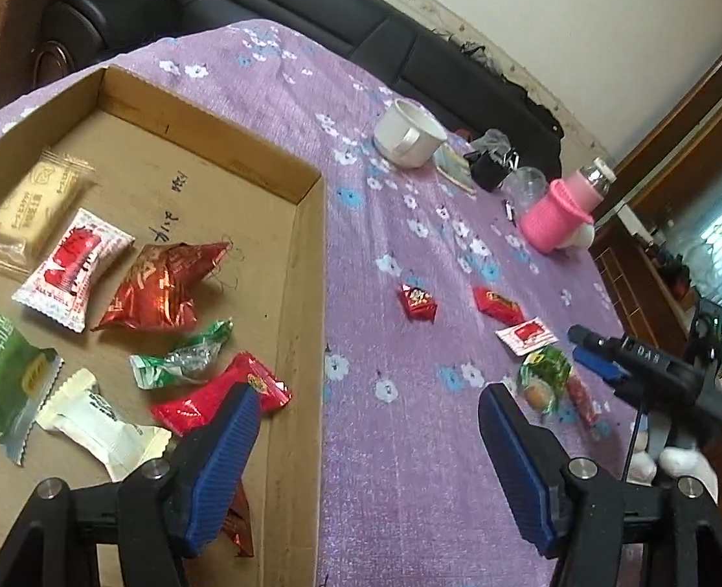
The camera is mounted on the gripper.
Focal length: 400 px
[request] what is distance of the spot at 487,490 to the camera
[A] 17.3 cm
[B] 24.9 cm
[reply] B
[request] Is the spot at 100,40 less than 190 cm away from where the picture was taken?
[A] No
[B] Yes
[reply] B
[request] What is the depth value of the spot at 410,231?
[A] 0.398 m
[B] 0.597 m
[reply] A
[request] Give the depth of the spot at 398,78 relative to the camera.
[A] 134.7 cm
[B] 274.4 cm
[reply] A
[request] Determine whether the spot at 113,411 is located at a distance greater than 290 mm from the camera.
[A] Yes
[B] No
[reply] B
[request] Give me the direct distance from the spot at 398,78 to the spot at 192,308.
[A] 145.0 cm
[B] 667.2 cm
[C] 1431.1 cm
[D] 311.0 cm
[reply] A
